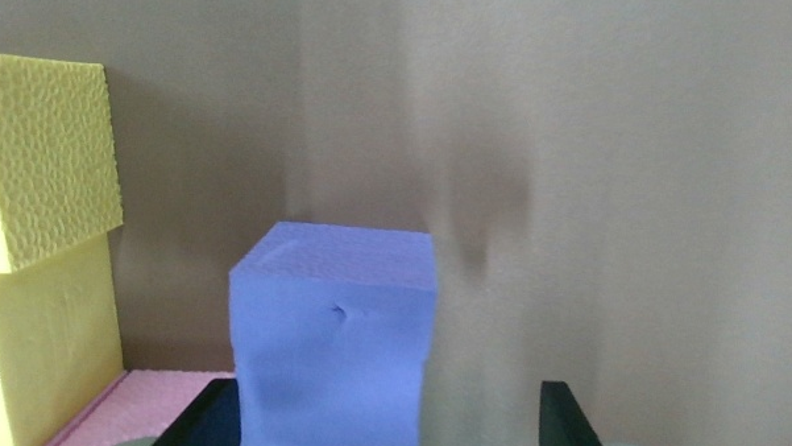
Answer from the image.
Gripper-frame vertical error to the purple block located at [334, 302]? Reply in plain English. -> Target offset 41 mm up.
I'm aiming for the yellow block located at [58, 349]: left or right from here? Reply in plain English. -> That's left.
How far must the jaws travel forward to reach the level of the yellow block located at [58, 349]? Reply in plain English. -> 11 mm.
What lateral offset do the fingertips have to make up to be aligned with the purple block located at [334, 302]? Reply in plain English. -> Looks like 14 mm left.
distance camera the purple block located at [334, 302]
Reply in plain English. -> It's 139 mm away.
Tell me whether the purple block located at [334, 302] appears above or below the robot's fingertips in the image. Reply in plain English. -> The purple block located at [334, 302] appears above the robot's fingertips in the image.
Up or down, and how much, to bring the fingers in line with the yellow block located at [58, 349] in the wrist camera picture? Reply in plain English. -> That's 16 mm up, gripper frame.
